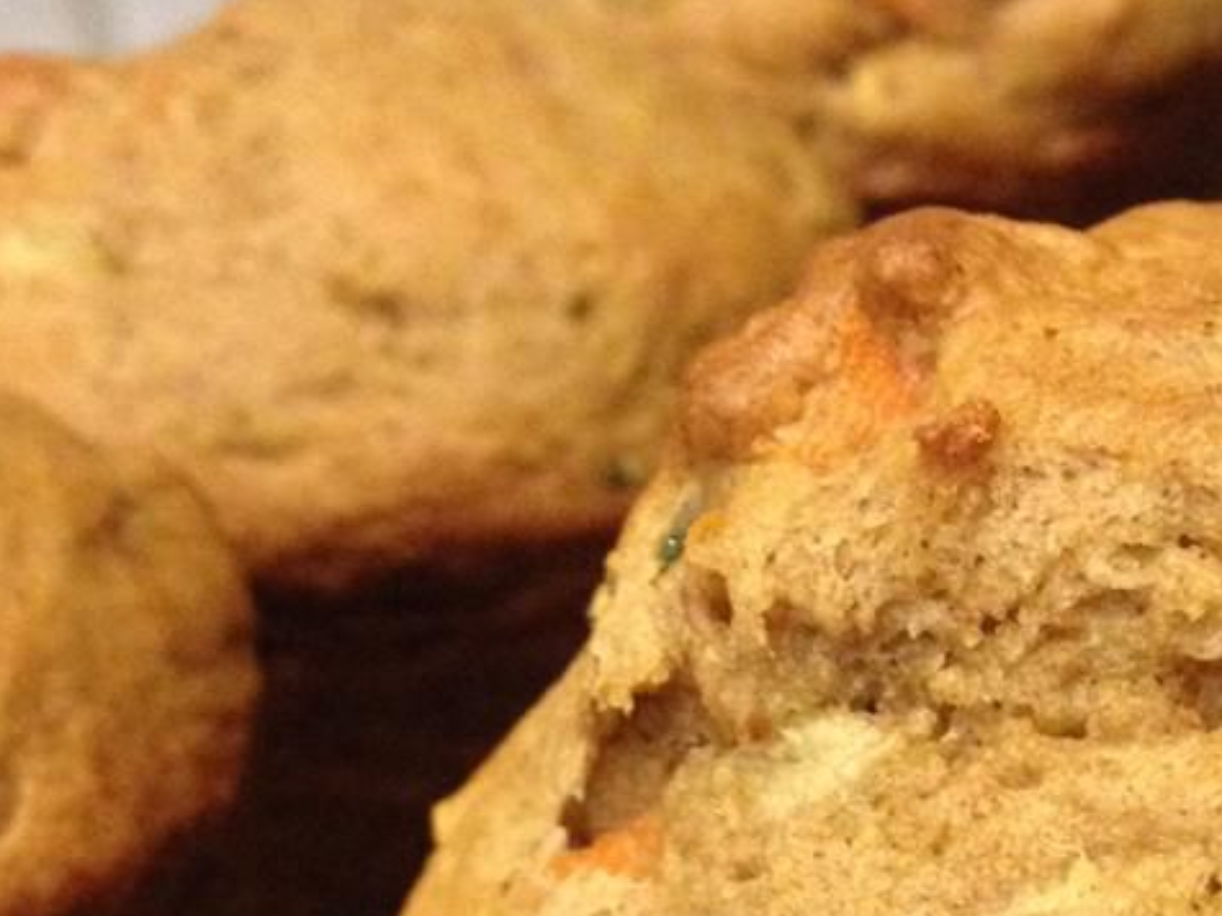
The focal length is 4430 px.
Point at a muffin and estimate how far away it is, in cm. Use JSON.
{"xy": [358, 348], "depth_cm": 30.0}
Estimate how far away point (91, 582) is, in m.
0.26
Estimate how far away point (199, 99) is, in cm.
31.1
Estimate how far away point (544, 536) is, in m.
0.30
